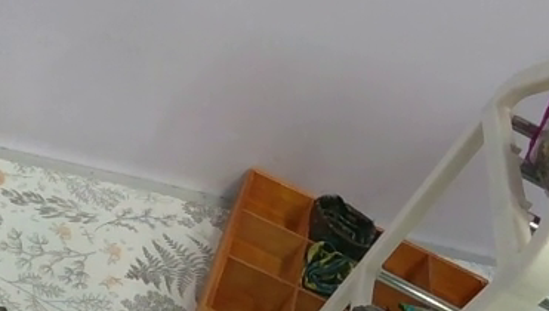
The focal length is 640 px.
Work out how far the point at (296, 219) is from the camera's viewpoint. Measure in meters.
0.817 m
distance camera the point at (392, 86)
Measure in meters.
0.780 m
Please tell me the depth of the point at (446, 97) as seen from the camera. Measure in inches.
31.7 in
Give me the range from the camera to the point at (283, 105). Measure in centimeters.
76.9 cm
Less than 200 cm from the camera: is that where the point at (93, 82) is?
yes
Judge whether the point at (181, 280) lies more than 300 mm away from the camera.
yes
